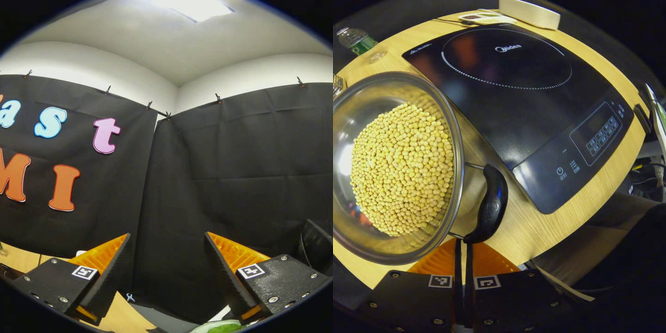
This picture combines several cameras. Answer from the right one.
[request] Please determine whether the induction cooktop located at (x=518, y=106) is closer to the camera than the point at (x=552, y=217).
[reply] yes
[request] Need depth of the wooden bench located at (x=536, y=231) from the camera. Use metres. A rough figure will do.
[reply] approx. 0.18 m
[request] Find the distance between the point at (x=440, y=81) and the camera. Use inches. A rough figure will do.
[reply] approx. 5 in
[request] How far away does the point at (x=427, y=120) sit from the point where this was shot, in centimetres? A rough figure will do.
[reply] approx. 15 cm
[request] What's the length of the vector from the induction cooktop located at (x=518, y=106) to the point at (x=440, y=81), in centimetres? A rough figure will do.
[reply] approx. 9 cm
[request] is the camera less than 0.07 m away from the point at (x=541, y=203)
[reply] no
